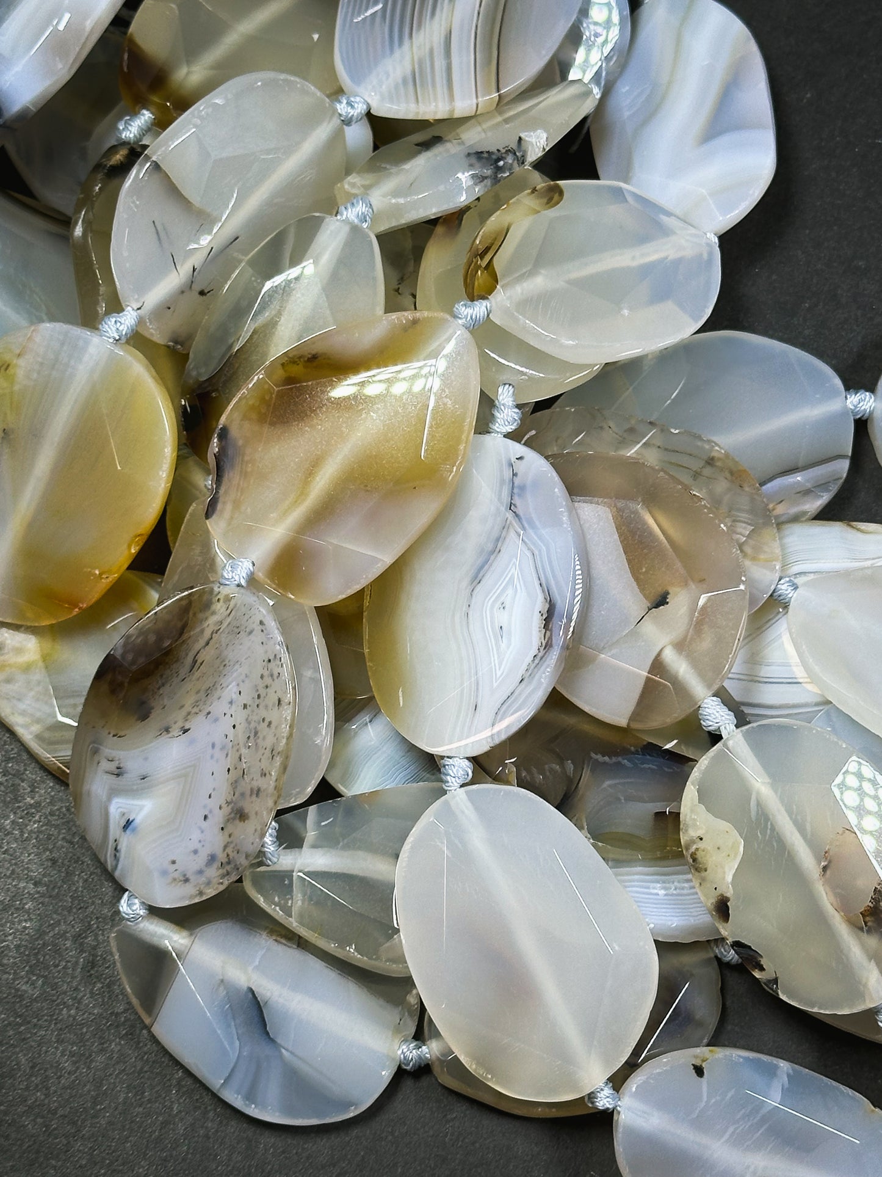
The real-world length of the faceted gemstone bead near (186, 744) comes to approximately 1.5 in.
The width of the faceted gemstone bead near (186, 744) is 1.0 in.
